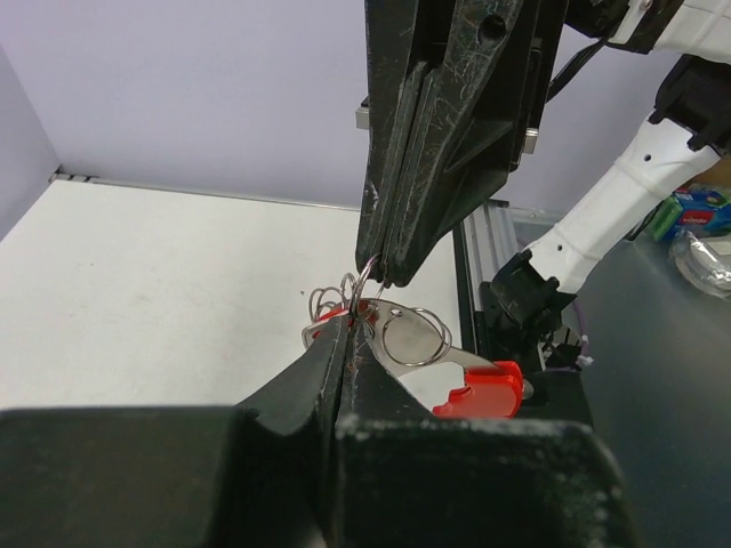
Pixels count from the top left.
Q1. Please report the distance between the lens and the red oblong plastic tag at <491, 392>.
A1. 18 cm

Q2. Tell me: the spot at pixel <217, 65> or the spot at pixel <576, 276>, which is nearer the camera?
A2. the spot at pixel <576, 276>

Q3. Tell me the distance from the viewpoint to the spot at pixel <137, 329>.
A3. 59 cm

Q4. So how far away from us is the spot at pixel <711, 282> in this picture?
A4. 70 cm

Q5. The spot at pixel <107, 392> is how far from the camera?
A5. 53 cm

